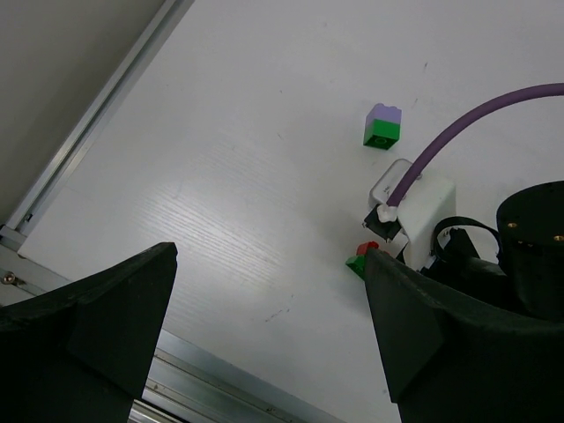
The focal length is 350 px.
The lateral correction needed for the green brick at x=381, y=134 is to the right.
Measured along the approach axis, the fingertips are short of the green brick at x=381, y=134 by 23.3cm.
